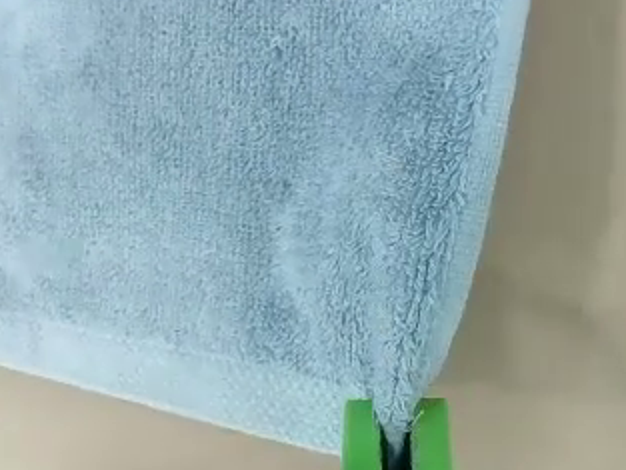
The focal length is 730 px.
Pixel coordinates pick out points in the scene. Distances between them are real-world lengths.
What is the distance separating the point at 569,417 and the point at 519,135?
0.081 metres

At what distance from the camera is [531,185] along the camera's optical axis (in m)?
0.171

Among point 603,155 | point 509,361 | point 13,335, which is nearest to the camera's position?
point 603,155

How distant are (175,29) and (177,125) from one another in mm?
23

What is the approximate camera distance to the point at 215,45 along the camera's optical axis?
16.6 centimetres

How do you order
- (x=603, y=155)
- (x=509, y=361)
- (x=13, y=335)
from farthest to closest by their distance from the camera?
(x=13, y=335)
(x=509, y=361)
(x=603, y=155)

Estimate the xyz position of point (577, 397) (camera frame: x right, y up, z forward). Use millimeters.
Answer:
(72, -45, 186)

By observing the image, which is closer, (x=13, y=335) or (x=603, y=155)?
(x=603, y=155)

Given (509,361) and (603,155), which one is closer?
(603,155)

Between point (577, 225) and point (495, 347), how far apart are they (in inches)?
1.55

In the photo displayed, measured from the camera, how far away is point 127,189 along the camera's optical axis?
18.3cm

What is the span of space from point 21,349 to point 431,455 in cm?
14.0

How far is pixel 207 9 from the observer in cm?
16.4

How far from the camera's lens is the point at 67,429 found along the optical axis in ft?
0.739

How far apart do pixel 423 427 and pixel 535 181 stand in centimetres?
7.2

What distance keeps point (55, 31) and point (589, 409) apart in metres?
0.175

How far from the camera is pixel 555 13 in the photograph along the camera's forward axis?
6.18 inches

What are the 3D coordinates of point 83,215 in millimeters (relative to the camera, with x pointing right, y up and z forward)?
(-62, 5, 189)

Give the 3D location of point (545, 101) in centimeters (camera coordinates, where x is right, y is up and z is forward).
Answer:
(5.4, 3.2, 16.4)

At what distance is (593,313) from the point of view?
0.584ft

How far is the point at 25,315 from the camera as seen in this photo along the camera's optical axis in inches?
8.03

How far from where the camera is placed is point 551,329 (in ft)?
0.596
